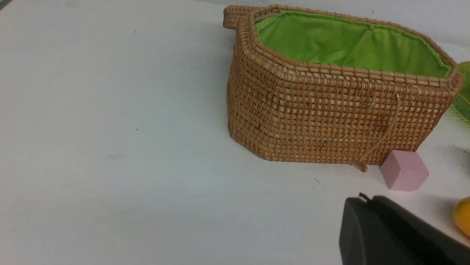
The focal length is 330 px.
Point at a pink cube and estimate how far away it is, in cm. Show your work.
Position in the image: (405, 173)
Edge pixels: (402, 190), (406, 151)
Size in pixels = √((406 - 402)² + (190 - 151)²) = 39 px
Real size ≈ 4.6 cm
Depth = focal length · real size / size in pixels = 330 · 4.6 / 39 = 38.9 cm
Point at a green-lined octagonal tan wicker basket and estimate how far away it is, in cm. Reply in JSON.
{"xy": [345, 83], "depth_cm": 33.4}
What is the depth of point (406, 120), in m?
0.371
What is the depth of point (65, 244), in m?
0.283
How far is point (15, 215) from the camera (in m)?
0.294
